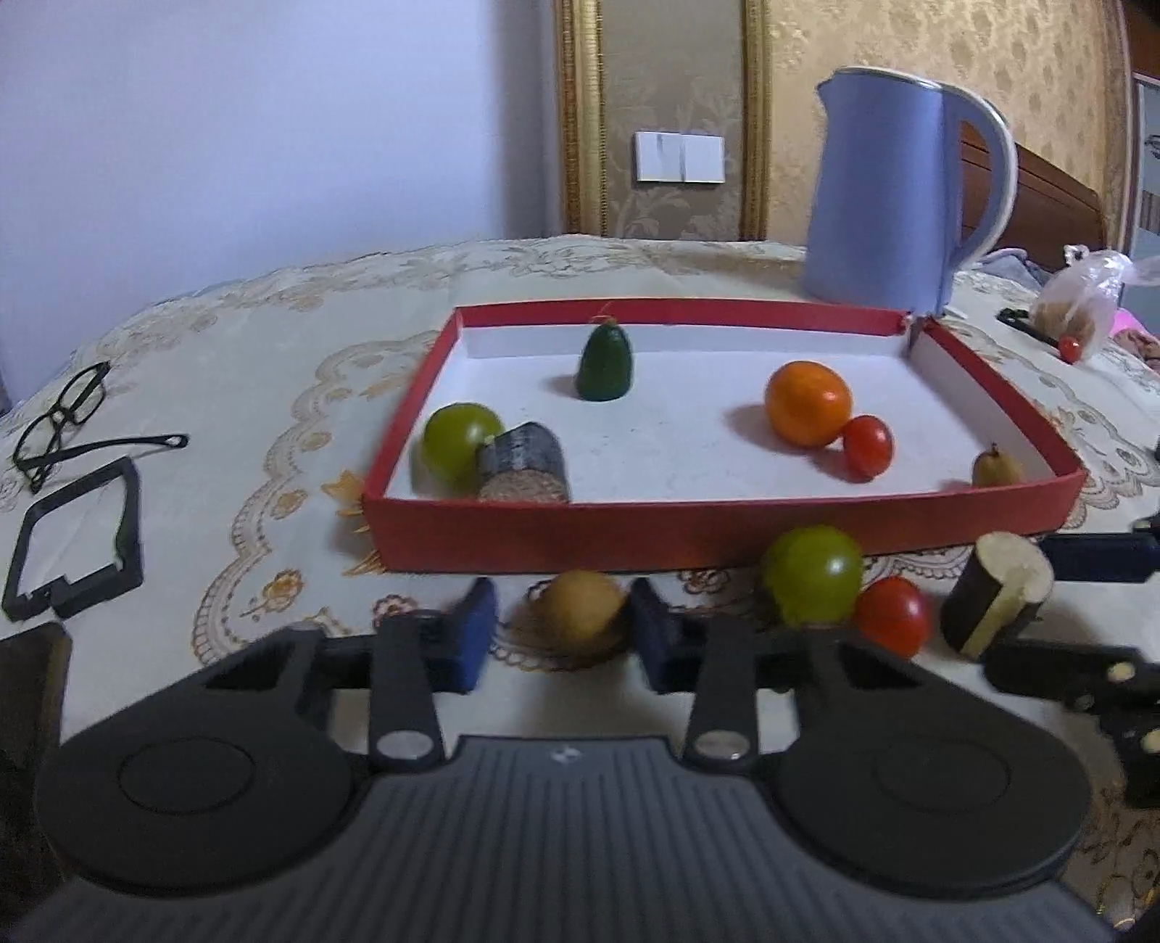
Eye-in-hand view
- Sorting items by how far they are from the camera, farthest first, does the blue kettle near column 900, row 195 come after the green tomato near column 460, row 443?
[A] no
[B] yes
- [A] no
- Scanning the photo from right to left, which object comes up first: the blue kettle near column 900, row 195 or the dark green fruit near column 605, row 361?
[A] the blue kettle
[B] the dark green fruit
- [A] the blue kettle
- Which side of the frame, right or left, would you cut away to lose the red box lid near column 726, row 533 while keeping the dark cane stub near column 523, row 463?
[A] left
[B] right
- [B] right
- Relative to the blue kettle near column 900, row 195, is the camera's pointing error a leftward one?
[A] yes
[B] no
- [A] yes
- A shout from the camera bounces off each object. Which of the blue kettle near column 900, row 195 or the dark cane stub near column 523, row 463 sends its echo back slower?
[A] the dark cane stub
[B] the blue kettle
- [B] the blue kettle
- Would shifting the red box lid near column 726, row 533 to the left, in the camera's view, reduce its clearance from the green tomato near column 460, row 443?
[A] no
[B] yes
- [B] yes
